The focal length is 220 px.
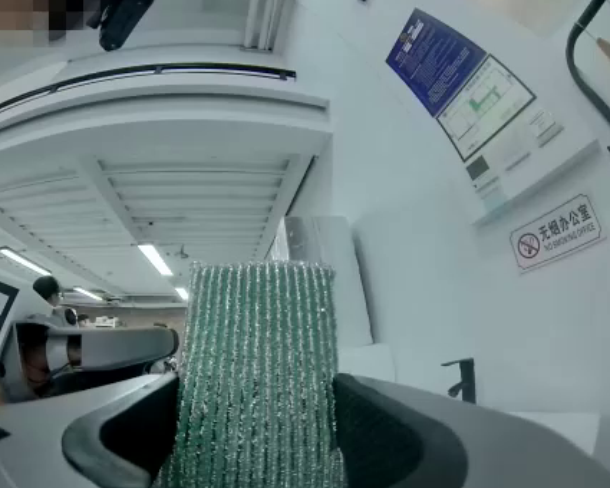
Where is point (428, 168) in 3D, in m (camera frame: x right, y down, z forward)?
(0.483, -0.294, 0.814)

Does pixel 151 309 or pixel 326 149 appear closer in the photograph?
pixel 326 149

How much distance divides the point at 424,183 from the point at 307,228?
0.559 m

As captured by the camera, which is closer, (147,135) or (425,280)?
(425,280)

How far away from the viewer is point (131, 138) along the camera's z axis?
1124 millimetres

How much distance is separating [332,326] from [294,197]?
7.461 feet

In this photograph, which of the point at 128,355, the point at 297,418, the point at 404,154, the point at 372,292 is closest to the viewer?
the point at 297,418

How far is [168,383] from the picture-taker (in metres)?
0.059

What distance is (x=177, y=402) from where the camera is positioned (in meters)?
0.061

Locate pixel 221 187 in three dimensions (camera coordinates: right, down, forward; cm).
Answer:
(-85.5, -61.8, 215.3)

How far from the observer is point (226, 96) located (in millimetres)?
1347

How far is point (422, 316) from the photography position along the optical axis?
794 millimetres

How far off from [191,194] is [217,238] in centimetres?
103.4

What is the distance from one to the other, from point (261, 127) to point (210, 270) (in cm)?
152.0

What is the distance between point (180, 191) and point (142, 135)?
0.955 metres

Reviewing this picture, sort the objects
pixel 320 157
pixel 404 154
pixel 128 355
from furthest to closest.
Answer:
1. pixel 320 157
2. pixel 404 154
3. pixel 128 355

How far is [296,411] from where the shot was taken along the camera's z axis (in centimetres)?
7.2

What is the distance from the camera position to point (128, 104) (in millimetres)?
1073

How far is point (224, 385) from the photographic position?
0.067 m

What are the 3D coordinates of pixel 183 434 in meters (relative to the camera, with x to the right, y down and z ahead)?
(-0.044, 0.074, 0.056)

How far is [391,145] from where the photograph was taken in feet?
3.288

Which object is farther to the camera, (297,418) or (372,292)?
(372,292)

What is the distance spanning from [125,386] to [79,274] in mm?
5251
